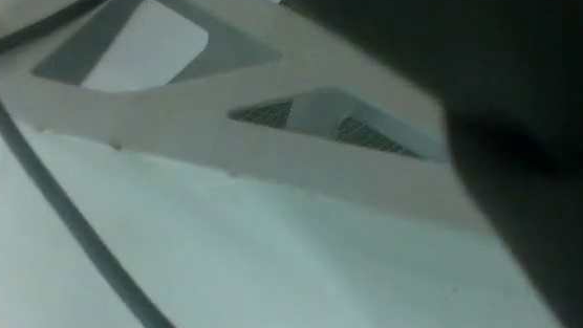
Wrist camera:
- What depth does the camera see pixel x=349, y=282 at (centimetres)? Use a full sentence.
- Pixel x=349, y=282 has a depth from the camera of 21.0 cm.
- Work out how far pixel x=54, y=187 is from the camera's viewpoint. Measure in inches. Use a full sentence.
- The estimated depth of pixel x=54, y=187 from the camera is 9.4 in.
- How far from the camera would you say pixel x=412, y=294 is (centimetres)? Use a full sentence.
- The depth of pixel x=412, y=294 is 20.4 cm.
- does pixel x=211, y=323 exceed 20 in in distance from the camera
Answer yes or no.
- No
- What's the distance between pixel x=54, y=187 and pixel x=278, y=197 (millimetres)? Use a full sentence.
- Going straight from pixel x=54, y=187 to pixel x=278, y=197 covers 62 mm.
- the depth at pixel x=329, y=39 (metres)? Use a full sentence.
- The distance between the lens and pixel x=329, y=39 is 0.267 m.
